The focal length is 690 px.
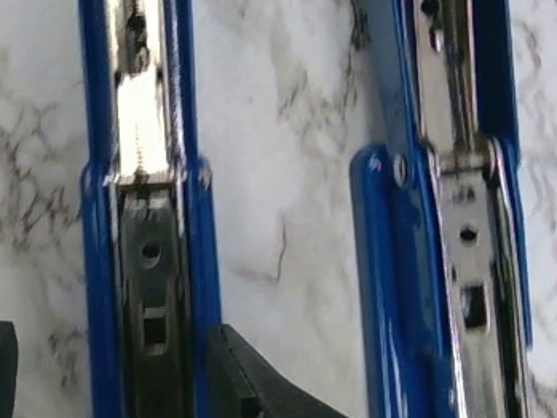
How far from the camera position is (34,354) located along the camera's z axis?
16.8 cm

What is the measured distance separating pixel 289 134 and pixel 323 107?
0.034 ft

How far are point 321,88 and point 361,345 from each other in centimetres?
6.5

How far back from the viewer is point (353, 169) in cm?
17.8

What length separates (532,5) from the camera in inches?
7.31

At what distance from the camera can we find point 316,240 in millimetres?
179

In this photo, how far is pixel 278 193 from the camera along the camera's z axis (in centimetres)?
17.7

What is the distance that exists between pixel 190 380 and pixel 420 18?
92mm

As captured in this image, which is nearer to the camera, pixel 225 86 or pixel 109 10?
pixel 109 10

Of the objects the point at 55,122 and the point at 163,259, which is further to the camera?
the point at 55,122

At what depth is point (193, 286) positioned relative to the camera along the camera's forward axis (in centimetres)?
14.9

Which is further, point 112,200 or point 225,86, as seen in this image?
point 225,86

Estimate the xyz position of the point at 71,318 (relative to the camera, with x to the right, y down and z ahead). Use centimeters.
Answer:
(-5.3, 2.8, 16.9)

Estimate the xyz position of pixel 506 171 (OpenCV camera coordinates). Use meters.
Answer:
(0.047, -0.008, 0.158)

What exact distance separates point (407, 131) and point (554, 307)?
0.066 meters

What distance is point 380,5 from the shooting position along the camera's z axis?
0.164m

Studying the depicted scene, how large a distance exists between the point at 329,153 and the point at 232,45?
0.036 meters

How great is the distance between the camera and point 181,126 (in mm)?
149

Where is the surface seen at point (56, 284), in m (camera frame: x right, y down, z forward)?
(-0.056, 0.019, 0.168)

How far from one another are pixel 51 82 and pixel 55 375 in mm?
74

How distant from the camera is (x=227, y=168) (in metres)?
0.174
